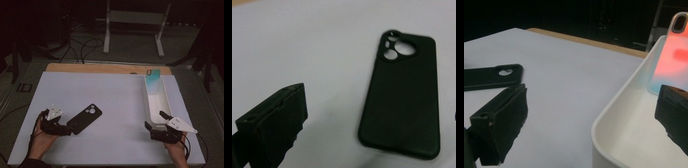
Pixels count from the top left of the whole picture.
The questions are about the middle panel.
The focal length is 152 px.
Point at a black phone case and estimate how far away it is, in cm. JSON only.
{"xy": [404, 97], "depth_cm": 16.4}
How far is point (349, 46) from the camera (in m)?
0.220
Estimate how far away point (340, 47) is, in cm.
22.0
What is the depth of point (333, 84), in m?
0.185
